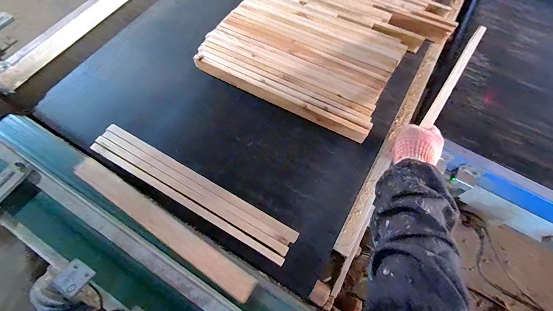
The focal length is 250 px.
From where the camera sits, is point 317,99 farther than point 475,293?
No

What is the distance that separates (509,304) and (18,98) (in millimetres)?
2107

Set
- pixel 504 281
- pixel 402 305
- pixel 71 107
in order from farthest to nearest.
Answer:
pixel 504 281 > pixel 71 107 > pixel 402 305

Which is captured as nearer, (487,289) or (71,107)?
(71,107)

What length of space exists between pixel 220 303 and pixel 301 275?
167mm

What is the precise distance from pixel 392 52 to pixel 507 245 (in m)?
1.606

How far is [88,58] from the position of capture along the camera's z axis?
70.2 cm

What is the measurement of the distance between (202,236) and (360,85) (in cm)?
53.1

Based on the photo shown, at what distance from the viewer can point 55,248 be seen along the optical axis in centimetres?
56.3

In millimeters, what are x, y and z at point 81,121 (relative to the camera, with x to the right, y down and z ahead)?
(-536, -92, 698)

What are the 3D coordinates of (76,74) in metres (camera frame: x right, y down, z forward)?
(-0.541, -0.219, 0.688)

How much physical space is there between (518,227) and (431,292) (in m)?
0.568

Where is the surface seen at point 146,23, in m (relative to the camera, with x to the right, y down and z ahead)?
(-0.394, -0.400, 0.771)

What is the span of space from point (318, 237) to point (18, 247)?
1.760 meters

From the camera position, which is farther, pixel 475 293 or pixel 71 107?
pixel 475 293

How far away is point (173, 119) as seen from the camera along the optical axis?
2.311 feet

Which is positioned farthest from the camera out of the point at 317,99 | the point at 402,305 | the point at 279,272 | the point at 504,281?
the point at 504,281

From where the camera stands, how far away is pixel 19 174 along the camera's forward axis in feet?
1.888

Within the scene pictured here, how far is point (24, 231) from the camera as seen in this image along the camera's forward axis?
0.559 metres

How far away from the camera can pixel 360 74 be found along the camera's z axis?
26.01 inches

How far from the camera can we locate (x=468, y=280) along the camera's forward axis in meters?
1.365

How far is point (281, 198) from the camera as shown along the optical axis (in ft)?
1.901

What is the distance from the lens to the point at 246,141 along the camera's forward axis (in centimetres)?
62.9
